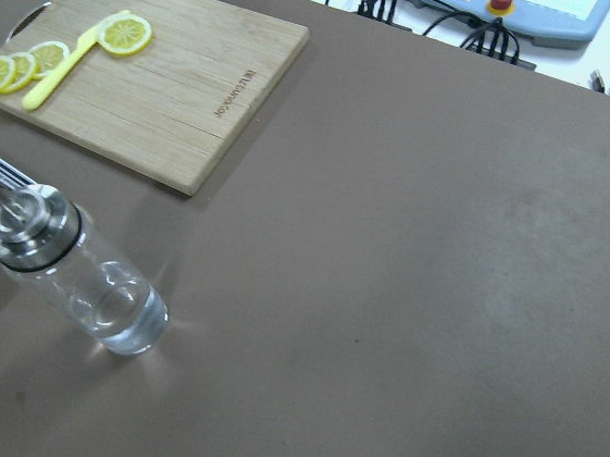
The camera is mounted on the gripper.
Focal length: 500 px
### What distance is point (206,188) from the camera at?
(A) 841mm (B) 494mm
(B)

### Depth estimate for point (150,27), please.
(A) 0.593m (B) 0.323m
(A)

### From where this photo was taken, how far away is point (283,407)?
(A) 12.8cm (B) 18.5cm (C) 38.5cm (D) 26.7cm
(C)

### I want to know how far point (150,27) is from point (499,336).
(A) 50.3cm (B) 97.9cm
(A)

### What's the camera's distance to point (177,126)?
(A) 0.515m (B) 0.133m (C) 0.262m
(A)

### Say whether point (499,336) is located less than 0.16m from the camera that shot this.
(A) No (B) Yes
(A)

